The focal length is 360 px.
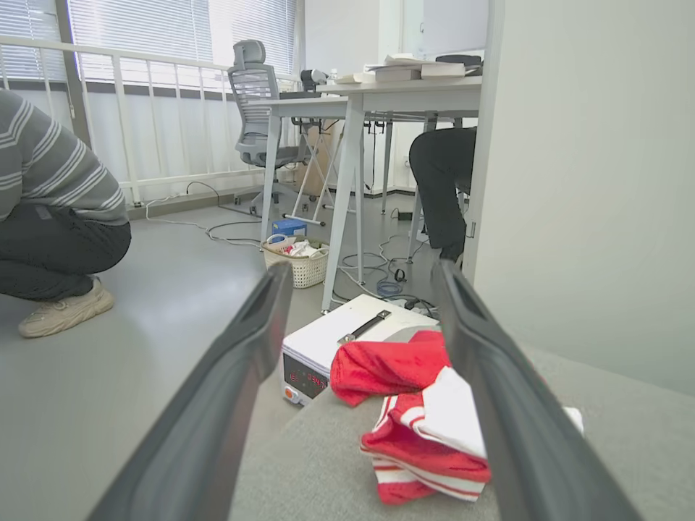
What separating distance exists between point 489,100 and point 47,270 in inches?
55.59

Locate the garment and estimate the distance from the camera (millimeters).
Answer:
(418, 413), 262 millimeters

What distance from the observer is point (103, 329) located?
1277mm

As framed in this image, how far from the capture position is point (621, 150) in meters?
0.54

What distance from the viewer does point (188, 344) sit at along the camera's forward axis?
1194 millimetres

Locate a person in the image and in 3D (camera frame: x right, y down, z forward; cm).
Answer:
[9,196], at (-98.6, -18.6, 98.0)

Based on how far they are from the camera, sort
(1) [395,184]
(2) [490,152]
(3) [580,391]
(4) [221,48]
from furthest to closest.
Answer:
(1) [395,184] > (4) [221,48] > (2) [490,152] > (3) [580,391]

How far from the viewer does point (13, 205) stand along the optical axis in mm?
1014

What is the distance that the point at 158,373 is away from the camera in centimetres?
105.3

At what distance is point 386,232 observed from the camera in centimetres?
237.4

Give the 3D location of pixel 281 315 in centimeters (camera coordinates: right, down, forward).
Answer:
(-1.8, 1.5, 9.4)

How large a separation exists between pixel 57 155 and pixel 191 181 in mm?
1913

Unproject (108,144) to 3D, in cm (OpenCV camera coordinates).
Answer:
(-164.1, -80.0, 235.6)

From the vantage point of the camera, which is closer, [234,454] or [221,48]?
[234,454]

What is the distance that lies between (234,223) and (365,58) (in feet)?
5.97

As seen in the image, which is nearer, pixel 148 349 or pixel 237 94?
pixel 148 349

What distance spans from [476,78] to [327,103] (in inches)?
26.34

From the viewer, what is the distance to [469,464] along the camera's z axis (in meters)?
0.27

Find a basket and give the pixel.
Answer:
(301, 261)

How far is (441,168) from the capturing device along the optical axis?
1375 millimetres
